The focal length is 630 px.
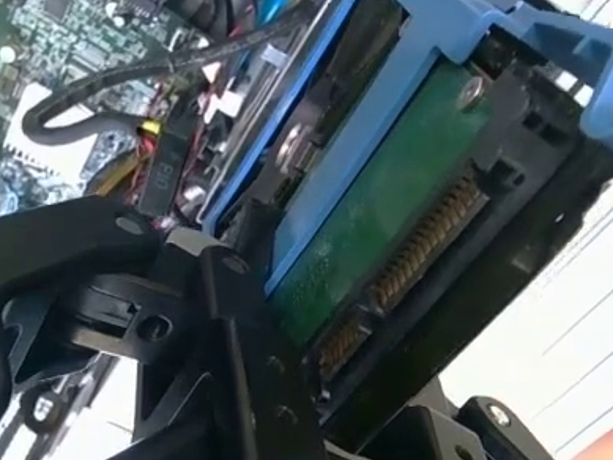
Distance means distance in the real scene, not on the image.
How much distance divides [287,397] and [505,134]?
0.048 m

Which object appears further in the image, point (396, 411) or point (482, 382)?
point (482, 382)

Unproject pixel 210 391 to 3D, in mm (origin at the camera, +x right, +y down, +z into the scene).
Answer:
(-14, 23, 88)

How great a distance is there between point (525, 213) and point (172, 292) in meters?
0.059

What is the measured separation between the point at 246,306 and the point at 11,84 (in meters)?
0.299

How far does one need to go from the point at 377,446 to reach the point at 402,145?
5.4 cm

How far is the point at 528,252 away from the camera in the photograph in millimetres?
96

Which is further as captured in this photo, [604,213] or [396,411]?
[604,213]

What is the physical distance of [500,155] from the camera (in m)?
0.092

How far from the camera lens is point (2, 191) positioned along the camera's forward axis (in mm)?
372

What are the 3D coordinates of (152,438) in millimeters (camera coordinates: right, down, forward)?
(-20, 27, 78)

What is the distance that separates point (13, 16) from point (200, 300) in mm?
288

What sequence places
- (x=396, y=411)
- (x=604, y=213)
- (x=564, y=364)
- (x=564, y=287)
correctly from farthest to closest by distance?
(x=564, y=364) → (x=564, y=287) → (x=604, y=213) → (x=396, y=411)

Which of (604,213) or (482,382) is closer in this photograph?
(604,213)

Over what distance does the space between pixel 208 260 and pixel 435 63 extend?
54 mm

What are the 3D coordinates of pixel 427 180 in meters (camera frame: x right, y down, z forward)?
(0.019, -0.008, 0.103)

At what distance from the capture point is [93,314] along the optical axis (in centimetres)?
10.2

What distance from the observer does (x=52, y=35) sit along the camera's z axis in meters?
0.330

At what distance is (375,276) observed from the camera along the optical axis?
0.107 metres

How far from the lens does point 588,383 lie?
0.448 meters

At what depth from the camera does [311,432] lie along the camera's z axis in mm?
81

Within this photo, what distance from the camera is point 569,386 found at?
1.479ft

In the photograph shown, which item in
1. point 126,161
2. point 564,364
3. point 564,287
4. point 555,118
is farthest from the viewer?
point 564,364
